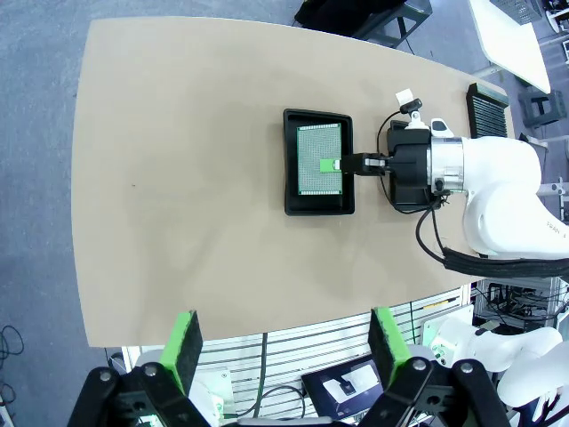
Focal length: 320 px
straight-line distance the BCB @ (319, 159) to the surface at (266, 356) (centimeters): 43.4
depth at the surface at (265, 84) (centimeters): 55.8
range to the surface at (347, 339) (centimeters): 78.4
